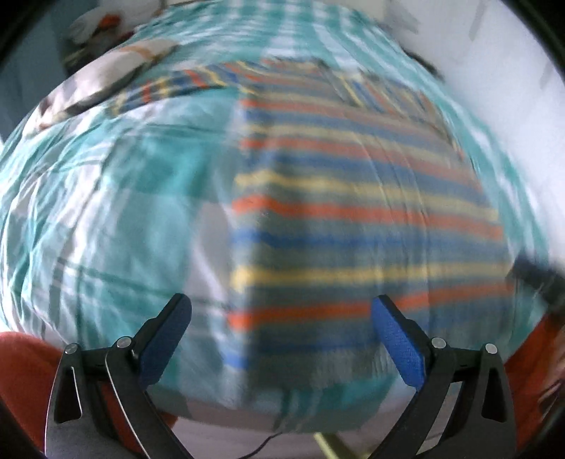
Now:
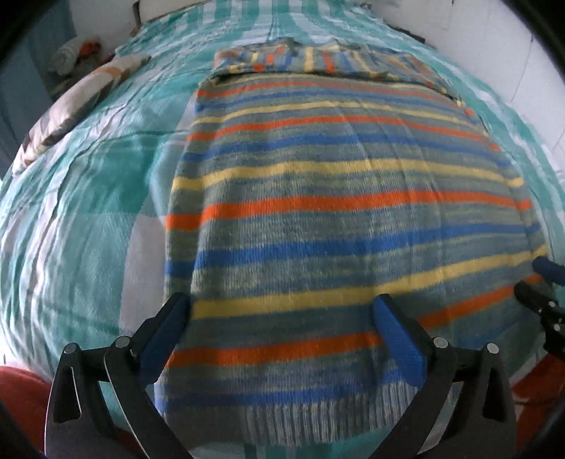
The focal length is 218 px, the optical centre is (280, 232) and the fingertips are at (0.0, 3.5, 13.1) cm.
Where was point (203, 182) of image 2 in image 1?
[260, 184]
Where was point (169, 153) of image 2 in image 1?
[225, 152]
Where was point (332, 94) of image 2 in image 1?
[355, 125]
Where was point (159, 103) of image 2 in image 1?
[207, 102]
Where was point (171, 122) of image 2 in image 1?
[221, 123]
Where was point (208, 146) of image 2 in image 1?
[261, 153]
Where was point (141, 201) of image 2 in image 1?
[205, 189]
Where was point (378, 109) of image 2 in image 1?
[389, 144]
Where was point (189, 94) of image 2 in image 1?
[234, 99]
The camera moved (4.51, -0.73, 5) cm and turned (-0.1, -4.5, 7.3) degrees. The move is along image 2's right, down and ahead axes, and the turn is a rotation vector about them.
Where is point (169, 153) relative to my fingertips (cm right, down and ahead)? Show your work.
Match in image 1: (225, 152)
Lens distortion: too large to triangulate
Estimated depth ≈ 15.8 cm
Right of the camera ≈ -9.4 cm
Down from the camera ≈ -6.6 cm
Offset = (right, down, depth) − fingertips = (-9.4, -6.6, 15.8) − (0.0, 3.5, 13.1) = (-9.4, -10.1, 2.7) cm
Would the fingertips close on that exact spot? no
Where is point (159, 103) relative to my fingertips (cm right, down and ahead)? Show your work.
Match in image 1: (207, 102)
Lens distortion: too large to triangulate
Estimated depth ≈ 20.7 cm
Right of the camera ≈ -15.2 cm
Down from the camera ≈ -16.2 cm
Offset = (right, down, depth) − fingertips = (-15.2, -16.2, 20.7) − (0.0, 3.5, 13.1) = (-15.2, -19.7, 7.6) cm
Would the fingertips close on that exact spot? no
